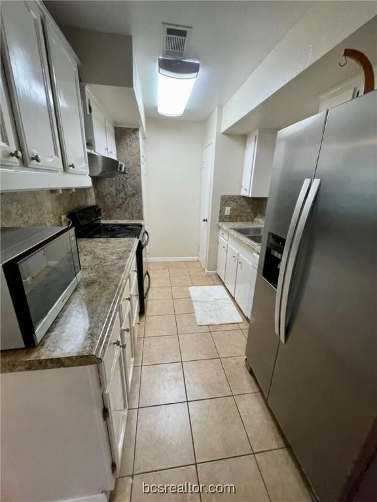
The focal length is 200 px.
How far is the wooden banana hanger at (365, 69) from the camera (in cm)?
86.0
